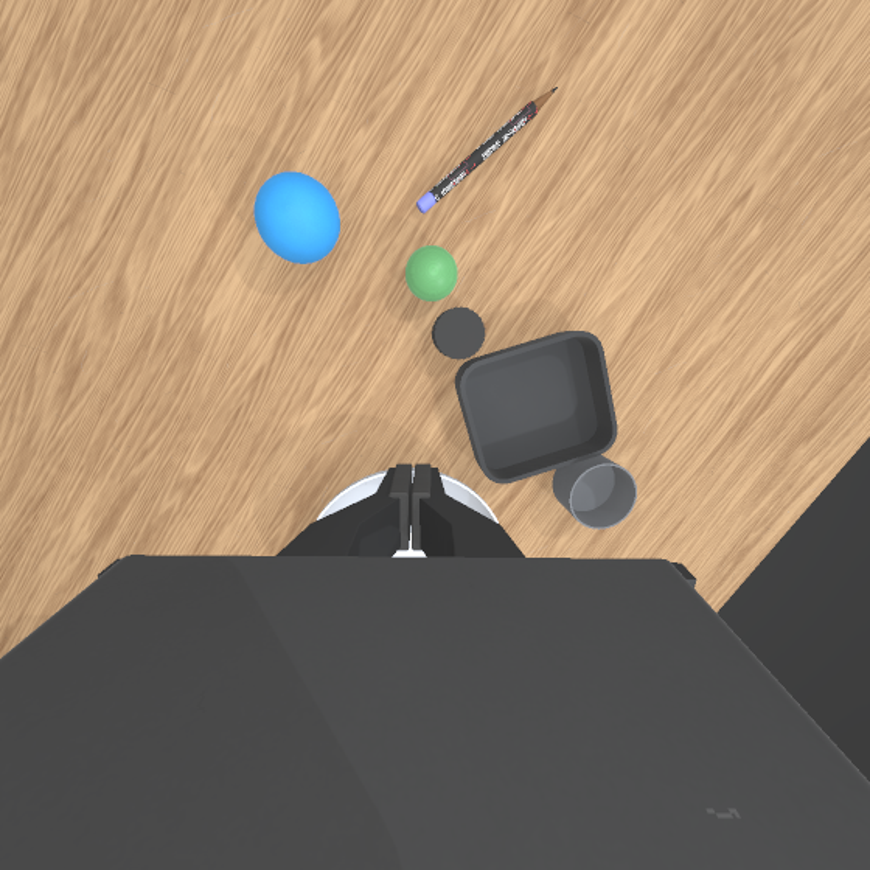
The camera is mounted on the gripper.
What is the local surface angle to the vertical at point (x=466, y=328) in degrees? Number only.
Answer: 90
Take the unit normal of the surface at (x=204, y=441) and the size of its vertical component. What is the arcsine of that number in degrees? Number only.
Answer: 90
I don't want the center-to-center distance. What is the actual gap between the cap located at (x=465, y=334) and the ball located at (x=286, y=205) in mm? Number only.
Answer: 90
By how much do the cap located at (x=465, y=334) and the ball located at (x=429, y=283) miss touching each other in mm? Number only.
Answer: 9
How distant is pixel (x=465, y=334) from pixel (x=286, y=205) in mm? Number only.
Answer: 146
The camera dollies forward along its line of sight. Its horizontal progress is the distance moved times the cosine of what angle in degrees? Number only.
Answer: 75
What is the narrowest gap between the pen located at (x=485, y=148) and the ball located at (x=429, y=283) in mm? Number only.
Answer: 28
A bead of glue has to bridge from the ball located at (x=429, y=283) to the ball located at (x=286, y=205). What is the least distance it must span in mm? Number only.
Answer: 51
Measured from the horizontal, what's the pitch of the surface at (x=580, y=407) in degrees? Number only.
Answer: 0
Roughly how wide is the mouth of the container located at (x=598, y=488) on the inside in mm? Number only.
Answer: 56
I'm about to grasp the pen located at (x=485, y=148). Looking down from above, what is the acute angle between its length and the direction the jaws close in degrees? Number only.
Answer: 40
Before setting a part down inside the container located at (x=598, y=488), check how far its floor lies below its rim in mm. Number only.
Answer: 34
